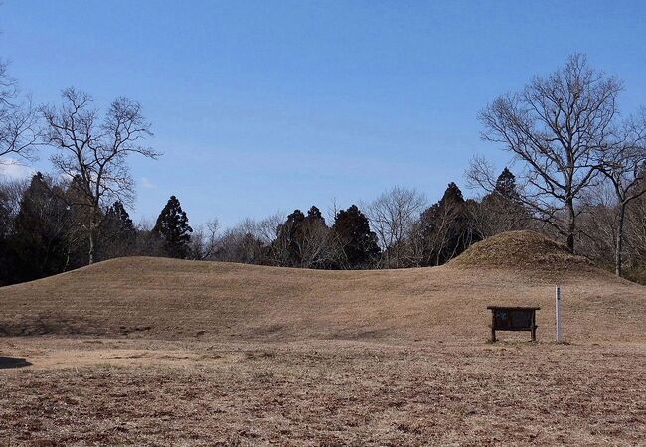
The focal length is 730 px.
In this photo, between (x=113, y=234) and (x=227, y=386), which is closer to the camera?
(x=227, y=386)

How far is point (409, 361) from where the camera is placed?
13.6m

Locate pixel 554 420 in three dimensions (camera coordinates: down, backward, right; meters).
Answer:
(2.18, -8.10, 2.56)

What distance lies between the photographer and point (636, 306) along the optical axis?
79.6 ft

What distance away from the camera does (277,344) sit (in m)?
18.5

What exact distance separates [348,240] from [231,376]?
52317 millimetres

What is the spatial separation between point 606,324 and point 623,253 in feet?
134

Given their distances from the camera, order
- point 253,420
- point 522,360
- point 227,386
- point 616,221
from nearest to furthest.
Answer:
point 253,420, point 227,386, point 522,360, point 616,221

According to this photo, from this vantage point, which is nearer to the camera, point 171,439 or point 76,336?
point 171,439

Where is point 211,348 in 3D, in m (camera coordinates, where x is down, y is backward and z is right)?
(2.85, -16.73, -2.55)

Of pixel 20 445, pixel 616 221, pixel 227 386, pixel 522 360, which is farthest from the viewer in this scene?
pixel 616 221

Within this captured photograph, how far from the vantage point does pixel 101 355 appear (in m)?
14.8

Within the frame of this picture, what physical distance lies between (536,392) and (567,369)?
2849mm

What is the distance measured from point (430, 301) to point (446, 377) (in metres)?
14.2

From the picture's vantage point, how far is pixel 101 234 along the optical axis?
57.9 meters

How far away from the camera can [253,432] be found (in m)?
7.21

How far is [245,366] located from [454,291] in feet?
50.5

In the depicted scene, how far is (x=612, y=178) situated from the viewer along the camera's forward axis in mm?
44250

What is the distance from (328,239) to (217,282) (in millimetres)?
33055

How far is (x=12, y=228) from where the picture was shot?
176ft

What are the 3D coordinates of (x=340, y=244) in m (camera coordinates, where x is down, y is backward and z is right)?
(1.82, -62.47, 1.48)

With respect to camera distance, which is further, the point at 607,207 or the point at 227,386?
the point at 607,207

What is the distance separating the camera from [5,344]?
18344 millimetres
